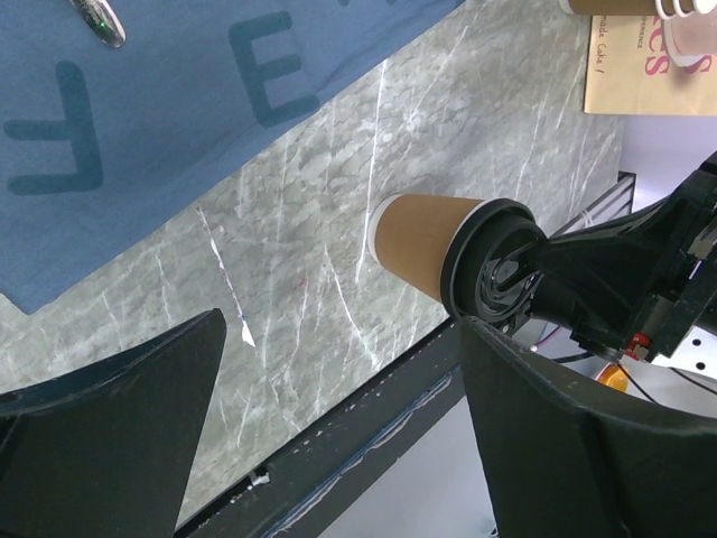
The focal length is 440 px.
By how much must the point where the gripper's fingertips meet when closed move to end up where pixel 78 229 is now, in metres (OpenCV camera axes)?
(-0.130, -0.038, 0.063)

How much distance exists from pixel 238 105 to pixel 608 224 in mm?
225

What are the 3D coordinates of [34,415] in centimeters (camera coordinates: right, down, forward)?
(-4.8, 2.1, 6.5)

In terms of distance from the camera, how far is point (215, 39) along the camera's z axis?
0.23 m

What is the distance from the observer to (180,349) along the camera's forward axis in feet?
0.38

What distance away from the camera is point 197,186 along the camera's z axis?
0.810ft

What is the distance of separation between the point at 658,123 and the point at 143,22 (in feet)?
2.23

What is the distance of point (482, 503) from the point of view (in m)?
0.68

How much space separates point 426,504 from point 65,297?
19.50 inches

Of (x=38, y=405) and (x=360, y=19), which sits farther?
(x=360, y=19)

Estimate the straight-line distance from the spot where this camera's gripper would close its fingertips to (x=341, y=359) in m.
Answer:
0.23

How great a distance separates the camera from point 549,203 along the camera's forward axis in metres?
0.53

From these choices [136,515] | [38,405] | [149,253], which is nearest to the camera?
[38,405]

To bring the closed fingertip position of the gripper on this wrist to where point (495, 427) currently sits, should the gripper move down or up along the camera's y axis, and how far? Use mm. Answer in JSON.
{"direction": "down", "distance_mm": 22}

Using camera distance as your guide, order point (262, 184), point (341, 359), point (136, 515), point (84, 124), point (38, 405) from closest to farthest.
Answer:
1. point (38, 405)
2. point (136, 515)
3. point (84, 124)
4. point (262, 184)
5. point (341, 359)

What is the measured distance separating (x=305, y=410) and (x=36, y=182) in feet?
0.83

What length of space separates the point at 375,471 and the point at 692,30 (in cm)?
53.2

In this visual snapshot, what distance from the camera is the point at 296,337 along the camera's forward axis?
1.097 ft

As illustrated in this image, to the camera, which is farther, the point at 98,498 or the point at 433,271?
the point at 433,271

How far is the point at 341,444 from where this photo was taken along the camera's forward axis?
40.6 centimetres

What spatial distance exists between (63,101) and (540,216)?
19.12 inches

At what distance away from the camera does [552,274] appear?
28.1cm

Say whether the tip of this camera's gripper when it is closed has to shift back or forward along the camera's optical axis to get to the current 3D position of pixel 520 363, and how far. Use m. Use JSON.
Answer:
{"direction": "back", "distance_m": 0.050}

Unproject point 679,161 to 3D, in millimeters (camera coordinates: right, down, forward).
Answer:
(465, -158, 625)

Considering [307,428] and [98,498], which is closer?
[98,498]

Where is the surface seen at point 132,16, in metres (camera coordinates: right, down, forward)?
(-0.105, -0.120, 0.203)

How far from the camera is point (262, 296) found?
0.994ft
